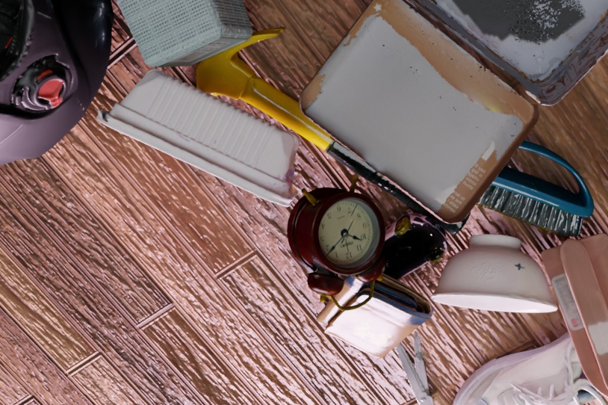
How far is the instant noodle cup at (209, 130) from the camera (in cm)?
60.2
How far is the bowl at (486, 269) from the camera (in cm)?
66.4
